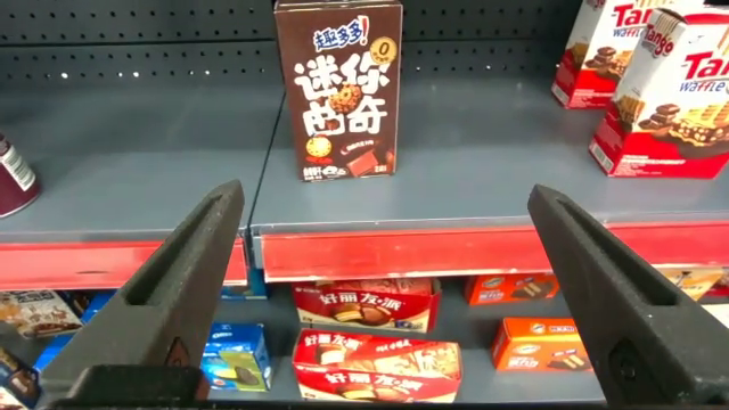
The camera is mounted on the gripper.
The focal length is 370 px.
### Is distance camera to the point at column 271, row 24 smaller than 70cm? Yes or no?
yes

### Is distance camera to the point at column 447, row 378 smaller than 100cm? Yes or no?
yes

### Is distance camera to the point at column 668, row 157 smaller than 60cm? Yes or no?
yes

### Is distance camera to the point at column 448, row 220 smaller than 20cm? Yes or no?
no

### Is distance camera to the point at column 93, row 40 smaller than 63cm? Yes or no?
yes

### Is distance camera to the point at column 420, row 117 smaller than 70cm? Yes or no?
yes

